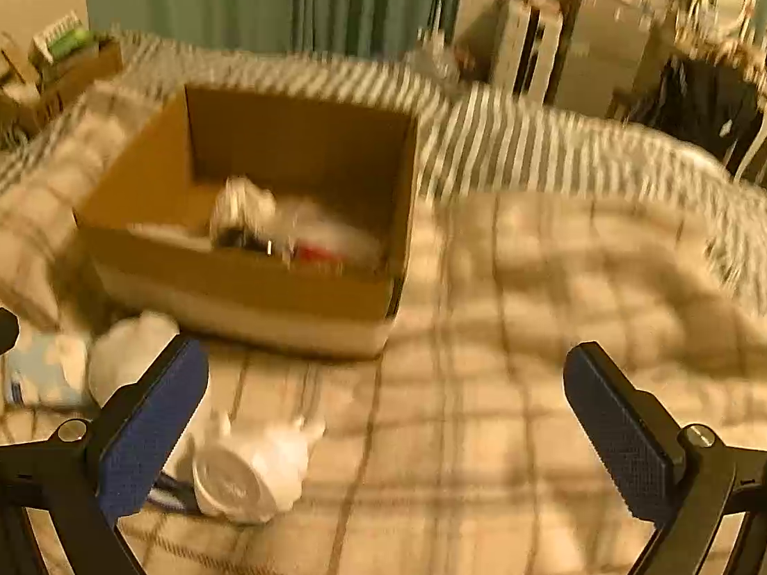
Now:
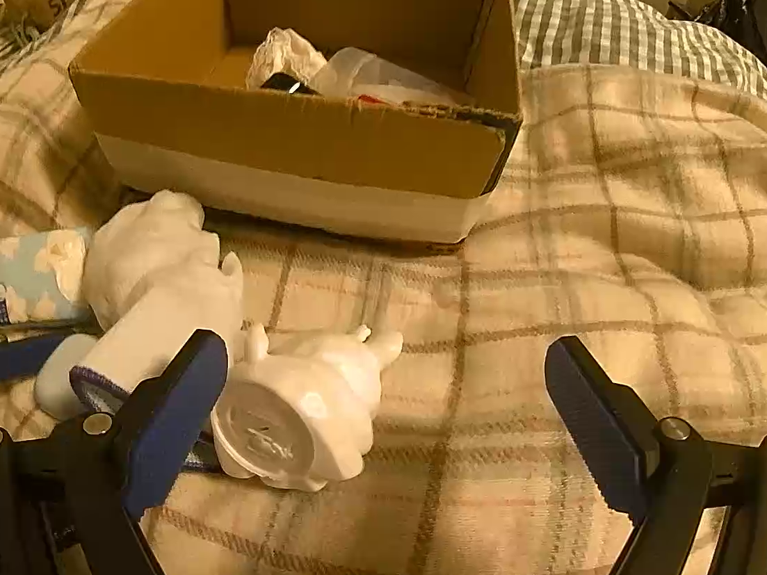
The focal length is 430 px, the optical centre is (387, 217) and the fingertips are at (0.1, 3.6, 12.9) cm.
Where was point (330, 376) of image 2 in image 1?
[272, 448]
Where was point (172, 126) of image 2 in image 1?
[156, 269]
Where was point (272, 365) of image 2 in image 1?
[233, 439]
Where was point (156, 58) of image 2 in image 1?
[137, 199]
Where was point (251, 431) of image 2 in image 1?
[219, 481]
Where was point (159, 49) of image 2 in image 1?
[140, 191]
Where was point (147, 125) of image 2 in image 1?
[136, 265]
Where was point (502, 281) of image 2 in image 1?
[405, 384]
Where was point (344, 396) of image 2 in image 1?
[281, 461]
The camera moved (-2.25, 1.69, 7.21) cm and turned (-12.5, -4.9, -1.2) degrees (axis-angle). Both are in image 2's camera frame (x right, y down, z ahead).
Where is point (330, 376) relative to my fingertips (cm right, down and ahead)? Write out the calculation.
Match in image 1: (272, 448)
Lens distortion: too large to triangulate
Depth by eye ≈ 11.6 cm
Right of the camera ≈ -1.6 cm
Down from the camera ≈ 4.5 cm
From the fingertips = (right, down, depth) − fingertips = (-1.6, 4.5, 11.6) − (0.1, 3.6, 12.9) = (-1.7, 0.9, -1.3) cm
Would closing now pinch that exact spot? yes
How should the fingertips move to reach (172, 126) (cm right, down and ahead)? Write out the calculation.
Match in image 1: (156, 269)
Lens distortion: too large to triangulate
Depth by eye ≈ 17.5 cm
Right of the camera ≈ -9.8 cm
Down from the camera ≈ -4.1 cm
From the fingertips = (right, down, depth) − fingertips = (-9.8, -4.1, 17.5) − (0.1, 3.6, 12.9) = (-9.9, -7.7, 4.6) cm
Would closing now pinch that exact spot? no
